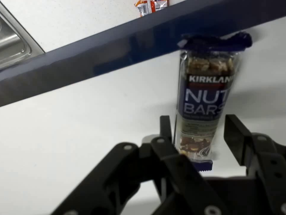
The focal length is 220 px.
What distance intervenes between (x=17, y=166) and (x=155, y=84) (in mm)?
205

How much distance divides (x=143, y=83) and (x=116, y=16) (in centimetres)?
71.2

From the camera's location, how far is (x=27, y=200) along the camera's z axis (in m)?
0.350

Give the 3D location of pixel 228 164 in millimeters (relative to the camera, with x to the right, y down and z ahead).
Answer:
(100, 67, 250)

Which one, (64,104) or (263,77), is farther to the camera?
(64,104)

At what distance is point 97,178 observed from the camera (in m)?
0.094

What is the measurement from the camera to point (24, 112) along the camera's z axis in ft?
0.643

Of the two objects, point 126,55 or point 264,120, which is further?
point 264,120

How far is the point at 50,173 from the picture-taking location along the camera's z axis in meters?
0.281

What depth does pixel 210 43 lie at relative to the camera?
128mm

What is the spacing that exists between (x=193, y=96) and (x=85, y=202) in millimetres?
99

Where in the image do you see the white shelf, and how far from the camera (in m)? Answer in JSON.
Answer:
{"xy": [85, 125], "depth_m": 0.205}

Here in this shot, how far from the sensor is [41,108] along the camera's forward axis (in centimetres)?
19.1

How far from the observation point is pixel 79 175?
0.281 metres

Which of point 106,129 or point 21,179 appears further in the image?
point 21,179

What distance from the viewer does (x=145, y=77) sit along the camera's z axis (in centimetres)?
16.2

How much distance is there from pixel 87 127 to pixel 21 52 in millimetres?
910

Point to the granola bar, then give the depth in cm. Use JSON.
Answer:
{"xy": [204, 98], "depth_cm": 15.0}

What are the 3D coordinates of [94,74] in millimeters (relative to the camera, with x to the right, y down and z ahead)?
(-36, -25, 164)
